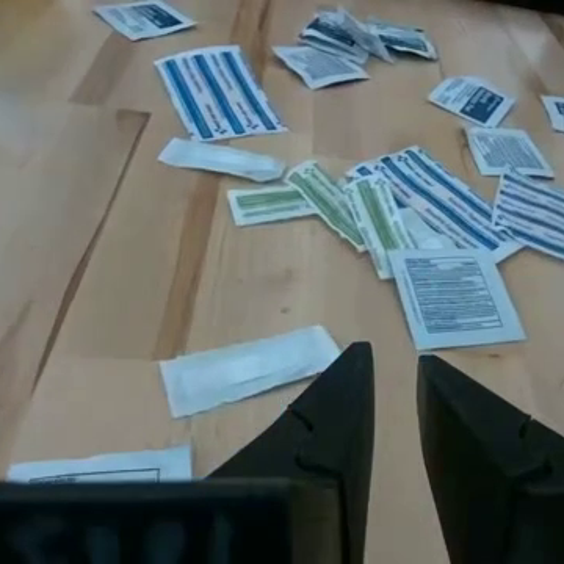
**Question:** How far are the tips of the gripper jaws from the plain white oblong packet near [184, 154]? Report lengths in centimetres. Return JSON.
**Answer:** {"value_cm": 18.9}

